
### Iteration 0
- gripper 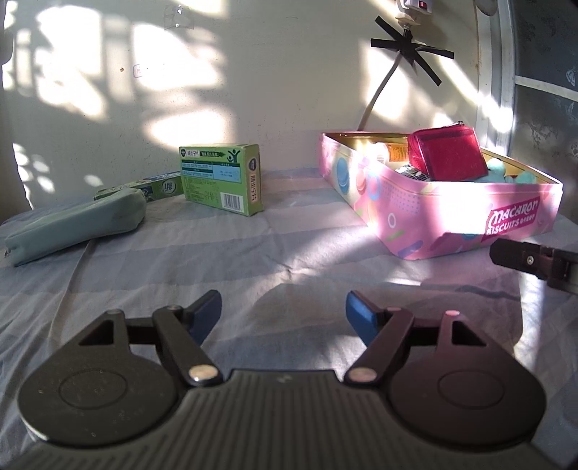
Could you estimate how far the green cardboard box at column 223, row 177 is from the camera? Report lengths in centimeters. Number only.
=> 30.9
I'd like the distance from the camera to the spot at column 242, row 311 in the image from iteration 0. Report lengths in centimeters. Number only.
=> 18.0
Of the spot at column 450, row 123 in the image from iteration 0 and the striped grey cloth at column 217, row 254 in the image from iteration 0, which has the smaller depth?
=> striped grey cloth at column 217, row 254 in the image from iteration 0

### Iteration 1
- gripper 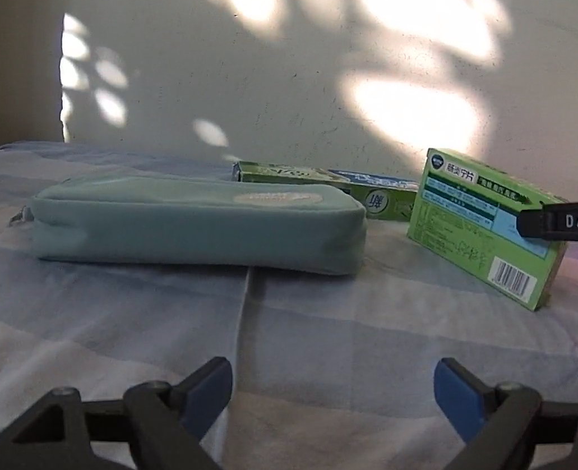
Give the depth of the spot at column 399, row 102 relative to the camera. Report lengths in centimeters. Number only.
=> 40.1
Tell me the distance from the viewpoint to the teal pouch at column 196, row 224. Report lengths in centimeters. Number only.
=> 23.1

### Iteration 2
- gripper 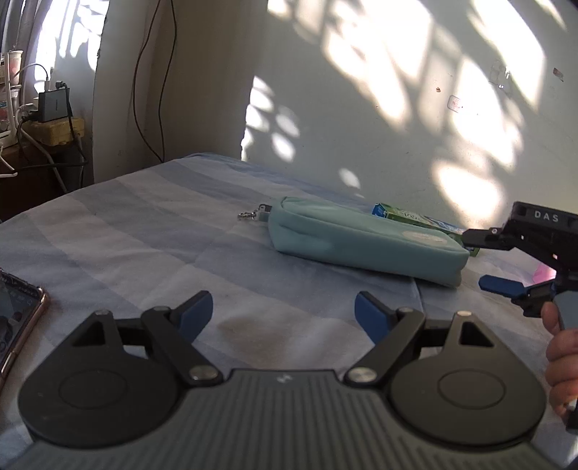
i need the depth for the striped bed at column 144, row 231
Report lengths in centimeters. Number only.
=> 23.1
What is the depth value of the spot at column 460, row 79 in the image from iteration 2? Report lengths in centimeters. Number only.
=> 31.1
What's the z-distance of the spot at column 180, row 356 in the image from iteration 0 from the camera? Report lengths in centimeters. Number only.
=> 6.6
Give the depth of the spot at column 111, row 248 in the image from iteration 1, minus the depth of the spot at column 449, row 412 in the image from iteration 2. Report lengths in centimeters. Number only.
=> 18.8
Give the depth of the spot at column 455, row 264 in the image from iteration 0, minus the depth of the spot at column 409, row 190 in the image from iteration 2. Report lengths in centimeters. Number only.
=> -21.3
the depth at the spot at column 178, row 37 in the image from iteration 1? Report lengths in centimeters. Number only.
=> 39.9
